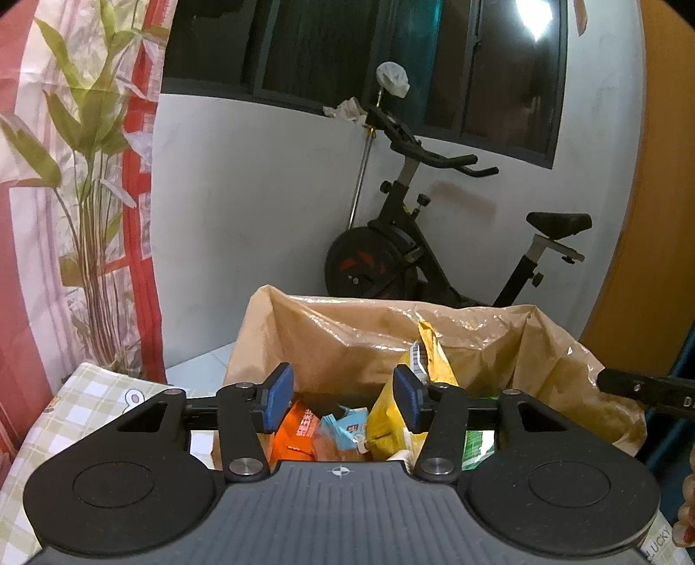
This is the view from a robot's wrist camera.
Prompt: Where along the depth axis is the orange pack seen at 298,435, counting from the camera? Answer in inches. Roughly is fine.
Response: Somewhere near 11 inches.

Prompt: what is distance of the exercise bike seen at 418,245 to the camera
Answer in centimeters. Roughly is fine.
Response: Close to 124 centimeters.

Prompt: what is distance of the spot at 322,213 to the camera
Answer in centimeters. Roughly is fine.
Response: The camera is 149 centimeters from the spot at 322,213.

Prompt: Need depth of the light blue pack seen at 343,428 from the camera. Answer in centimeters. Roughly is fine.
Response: Looks like 27 centimeters.

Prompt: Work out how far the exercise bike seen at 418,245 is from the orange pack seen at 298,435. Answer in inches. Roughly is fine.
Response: Best guess: 42 inches.

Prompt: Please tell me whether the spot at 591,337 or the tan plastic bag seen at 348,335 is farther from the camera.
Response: The farther one is the spot at 591,337.

